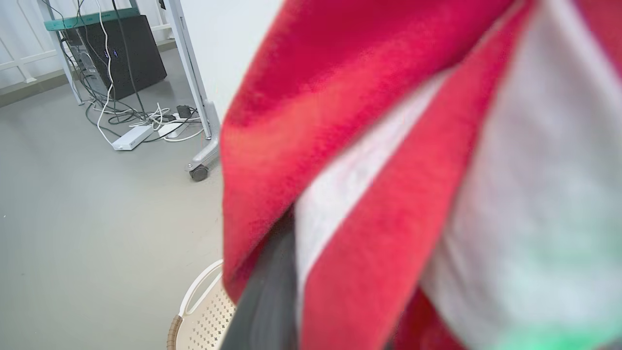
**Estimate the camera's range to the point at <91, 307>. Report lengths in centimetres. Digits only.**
52.5

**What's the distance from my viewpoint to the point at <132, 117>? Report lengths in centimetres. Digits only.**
130.7

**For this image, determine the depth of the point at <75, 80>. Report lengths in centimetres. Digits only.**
152.8

